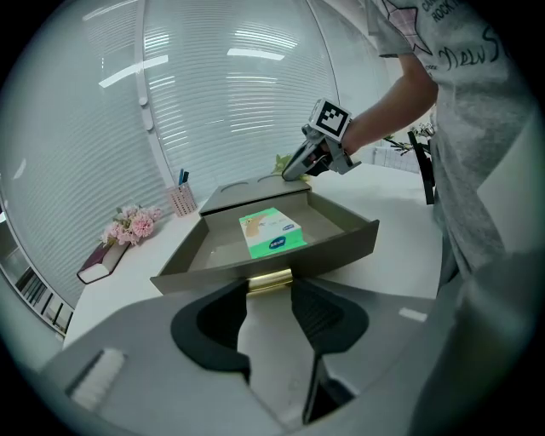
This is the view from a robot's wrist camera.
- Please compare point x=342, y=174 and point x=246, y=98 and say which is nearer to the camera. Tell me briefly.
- Weighing point x=342, y=174 against point x=246, y=98 for camera distance, the nearer is point x=342, y=174.
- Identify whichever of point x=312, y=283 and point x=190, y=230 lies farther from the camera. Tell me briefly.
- In this photo, of point x=312, y=283 and point x=190, y=230, the more distant one is point x=190, y=230.
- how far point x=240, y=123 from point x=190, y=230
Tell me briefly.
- The estimated distance from point x=190, y=230 to point x=240, y=123 is 47.7 centimetres.
